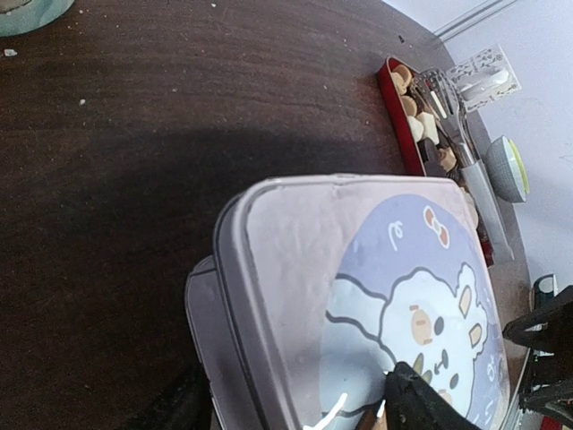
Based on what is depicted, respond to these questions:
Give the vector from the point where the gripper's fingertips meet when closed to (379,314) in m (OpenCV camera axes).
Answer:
(0.028, -0.022, 0.005)

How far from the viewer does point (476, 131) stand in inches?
19.12

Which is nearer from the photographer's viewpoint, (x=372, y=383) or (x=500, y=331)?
(x=372, y=383)

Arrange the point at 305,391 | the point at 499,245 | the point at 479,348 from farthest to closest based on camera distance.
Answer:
the point at 499,245, the point at 479,348, the point at 305,391

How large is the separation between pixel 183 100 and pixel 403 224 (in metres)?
0.126

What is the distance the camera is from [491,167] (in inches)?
15.05

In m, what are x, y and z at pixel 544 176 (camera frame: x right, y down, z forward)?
(0.569, -0.109, 0.514)

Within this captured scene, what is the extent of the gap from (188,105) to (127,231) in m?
0.074

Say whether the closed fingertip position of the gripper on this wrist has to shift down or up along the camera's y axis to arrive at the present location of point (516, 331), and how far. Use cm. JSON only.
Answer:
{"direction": "down", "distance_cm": 3.4}

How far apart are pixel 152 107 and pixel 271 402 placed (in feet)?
0.452

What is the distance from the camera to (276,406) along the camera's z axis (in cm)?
6.8

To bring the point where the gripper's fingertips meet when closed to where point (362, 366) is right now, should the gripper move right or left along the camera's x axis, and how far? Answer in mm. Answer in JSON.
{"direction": "right", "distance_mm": 20}

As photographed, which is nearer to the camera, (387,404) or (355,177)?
(387,404)

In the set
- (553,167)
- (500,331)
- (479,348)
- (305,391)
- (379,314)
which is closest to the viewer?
(305,391)

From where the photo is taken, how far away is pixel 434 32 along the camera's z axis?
0.573m

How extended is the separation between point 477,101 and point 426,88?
22.9 centimetres

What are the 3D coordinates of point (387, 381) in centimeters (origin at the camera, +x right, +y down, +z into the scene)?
(3.2, 5.4, 9.0)

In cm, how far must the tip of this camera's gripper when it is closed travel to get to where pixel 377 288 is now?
4.2

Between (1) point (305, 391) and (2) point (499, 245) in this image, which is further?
(2) point (499, 245)

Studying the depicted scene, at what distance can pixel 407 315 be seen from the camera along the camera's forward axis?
10.7 centimetres

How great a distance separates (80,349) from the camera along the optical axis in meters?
0.090

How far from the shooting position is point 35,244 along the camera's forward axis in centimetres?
8.8

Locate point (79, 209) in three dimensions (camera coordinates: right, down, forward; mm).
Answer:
(-88, -6, 102)

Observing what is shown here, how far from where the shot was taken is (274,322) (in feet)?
0.247

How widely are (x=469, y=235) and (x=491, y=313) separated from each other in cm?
5.3

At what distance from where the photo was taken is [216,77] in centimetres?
15.9

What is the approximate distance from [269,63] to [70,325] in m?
0.194
